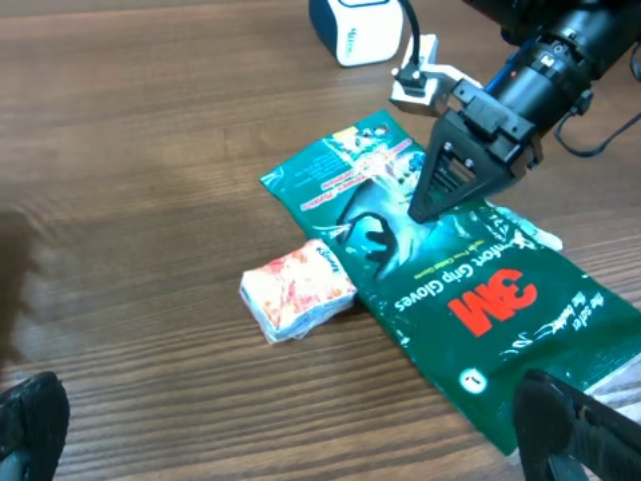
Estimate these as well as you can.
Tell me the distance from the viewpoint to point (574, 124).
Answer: Approximately 20.4 in
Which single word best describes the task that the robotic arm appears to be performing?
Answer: Grasping
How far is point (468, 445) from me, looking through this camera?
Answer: Approximately 11.2 in
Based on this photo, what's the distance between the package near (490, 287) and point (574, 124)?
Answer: Approximately 11.7 in
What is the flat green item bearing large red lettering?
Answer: It is a package of 3M Comfort Grip Gloves.
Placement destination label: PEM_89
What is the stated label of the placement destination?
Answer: The label is PEM_89.
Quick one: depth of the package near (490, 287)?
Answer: Approximately 13.2 in
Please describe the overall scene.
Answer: A black robotic arm reaches down to a green glove package lying on a brown wooden table. A small wrapped block with a red and white pattern rests beside the package, and a white and dark device stands near the top of the view. Dark gripper fingers are visible at the lower corners.
